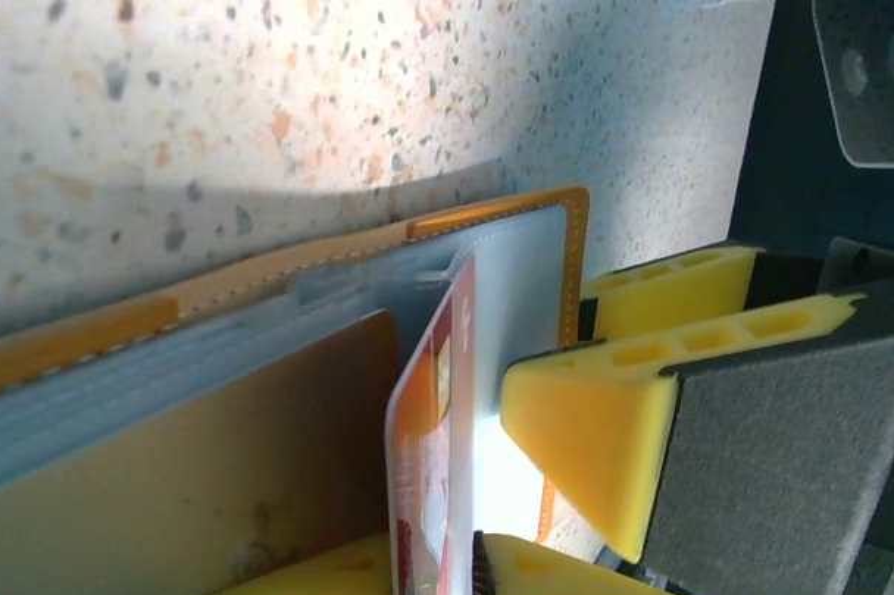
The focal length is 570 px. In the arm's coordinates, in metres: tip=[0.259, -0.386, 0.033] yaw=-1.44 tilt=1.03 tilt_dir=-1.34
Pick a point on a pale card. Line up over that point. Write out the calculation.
Pale card: at (434, 441)
Spot straight below the gripper: (444, 561)
Error right in the image ≈ -0.006 m
Error up in the image ≈ 0.026 m
Image right, in the arm's axes = (cos(yaw), sin(yaw)) = (cos(-1.44), sin(-1.44)) = (0.130, -0.991)
Image up, in the arm's axes = (-sin(yaw), cos(yaw)) = (0.991, 0.130)
Move = error right × image right + error up × image up = -0.006 × (0.130, -0.991) + 0.026 × (0.991, 0.130) = (0.025, 0.009) m
Target = tip + move = (0.259, -0.386) + (0.025, 0.009) = (0.284, -0.377) m
Distance to move = √(0.025² + 0.009²) = 0.027 m
Lined up before moving (within 0.02 m)? 0.027 ≥ 0.02, so no
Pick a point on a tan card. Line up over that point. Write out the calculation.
Tan card: at (187, 485)
Spot straight below the gripper: (444, 561)
Error right in the image ≈ -0.032 m
Error up in the image ≈ 0.029 m
Image right, in the arm's axes = (cos(yaw), sin(yaw)) = (cos(-1.44), sin(-1.44)) = (0.130, -0.991)
Image up, in the arm's axes = (-sin(yaw), cos(yaw)) = (0.991, 0.130)
Move = error right × image right + error up × image up = -0.032 × (0.130, -0.991) + 0.029 × (0.991, 0.130) = (0.025, 0.035) m
Target = tip + move = (0.259, -0.386) + (0.025, 0.035) = (0.284, -0.351) m
Distance to move = √(0.025² + 0.035²) = 0.043 m
Lined up before moving (within 0.02 m)? 0.043 ≥ 0.02, so no
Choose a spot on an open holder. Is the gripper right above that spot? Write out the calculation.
Open holder: at (496, 221)
Spot straight below the gripper: (444, 561)
Error right in the image ≈ 0.040 m
Error up in the image ≈ 0.048 m
Image right, in the arm's axes = (cos(yaw), sin(yaw)) = (cos(-1.44), sin(-1.44)) = (0.130, -0.991)
Image up, in the arm's axes = (-sin(yaw), cos(yaw)) = (0.991, 0.130)
Move = error right × image right + error up × image up = 0.040 × (0.130, -0.991) + 0.048 × (0.991, 0.130) = (0.053, -0.033) m
Target = tip + move = (0.259, -0.386) + (0.053, -0.033) = (0.312, -0.419) m
Distance to move = √(0.053² + (-0.033)²) = 0.062 m
Lined up (within 0.02 m)? 0.062 ≥ 0.02, so no
